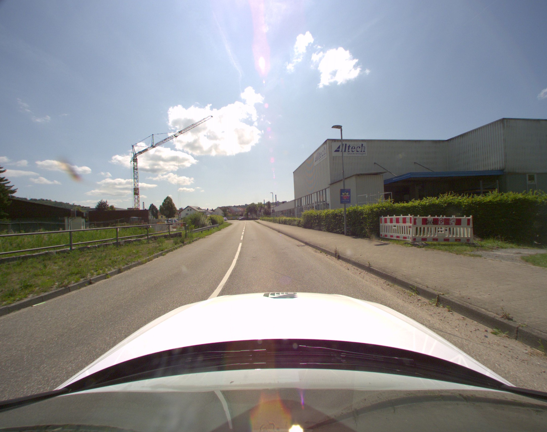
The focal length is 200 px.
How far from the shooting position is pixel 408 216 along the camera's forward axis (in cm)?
967

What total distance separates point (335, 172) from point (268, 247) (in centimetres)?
1490

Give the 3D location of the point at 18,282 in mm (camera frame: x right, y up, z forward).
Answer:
(-6509, -1667, 5141)

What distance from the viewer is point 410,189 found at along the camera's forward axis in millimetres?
23873

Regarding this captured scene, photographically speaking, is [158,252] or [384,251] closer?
[384,251]

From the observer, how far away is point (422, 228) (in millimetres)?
9613

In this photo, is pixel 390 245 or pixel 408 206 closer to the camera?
pixel 390 245

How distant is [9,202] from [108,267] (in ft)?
143

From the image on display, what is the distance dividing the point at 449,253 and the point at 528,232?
718cm

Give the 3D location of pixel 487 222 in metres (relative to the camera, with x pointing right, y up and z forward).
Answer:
(9.61, -0.34, 9.34)

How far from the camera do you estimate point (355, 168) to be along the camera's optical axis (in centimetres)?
2216

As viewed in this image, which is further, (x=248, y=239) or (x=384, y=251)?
(x=248, y=239)

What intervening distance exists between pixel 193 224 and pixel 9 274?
1902cm

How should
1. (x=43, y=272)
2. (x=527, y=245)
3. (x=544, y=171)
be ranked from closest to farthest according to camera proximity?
(x=43, y=272), (x=527, y=245), (x=544, y=171)

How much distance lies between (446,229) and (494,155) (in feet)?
57.9

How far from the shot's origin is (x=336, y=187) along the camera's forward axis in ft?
66.0

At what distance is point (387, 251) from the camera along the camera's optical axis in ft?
22.8

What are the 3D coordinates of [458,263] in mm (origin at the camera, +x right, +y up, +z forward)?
(4366, -1159, 4919)

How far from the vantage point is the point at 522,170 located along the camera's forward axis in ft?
62.3

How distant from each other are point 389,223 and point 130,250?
11.6 m

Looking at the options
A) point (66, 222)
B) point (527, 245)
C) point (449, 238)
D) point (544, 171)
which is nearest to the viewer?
point (449, 238)

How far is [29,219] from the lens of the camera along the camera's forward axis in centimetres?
3383

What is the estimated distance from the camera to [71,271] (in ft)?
19.8
